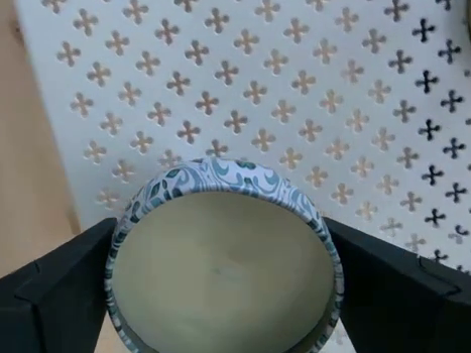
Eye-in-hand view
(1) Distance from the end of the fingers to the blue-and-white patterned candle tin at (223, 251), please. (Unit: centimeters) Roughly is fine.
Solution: Approx. 3 cm
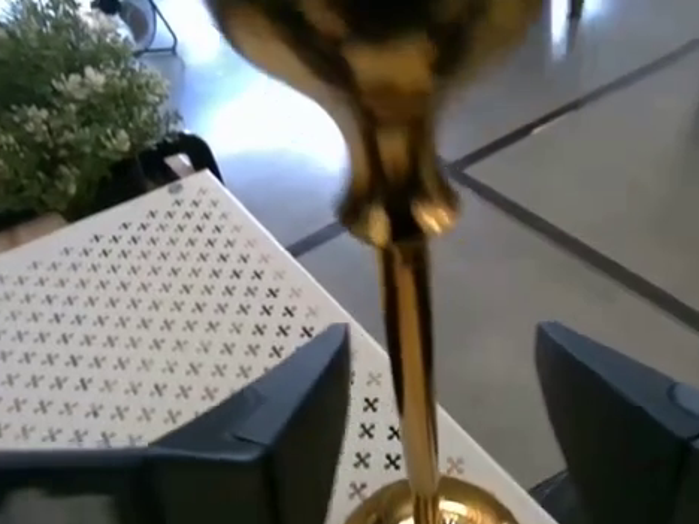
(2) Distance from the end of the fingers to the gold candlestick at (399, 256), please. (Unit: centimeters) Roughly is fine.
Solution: Approx. 5 cm
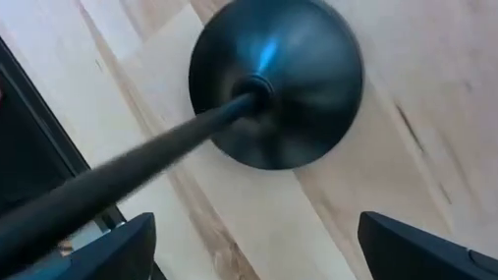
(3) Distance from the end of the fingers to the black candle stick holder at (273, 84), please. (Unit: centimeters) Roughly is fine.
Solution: Approx. 5 cm
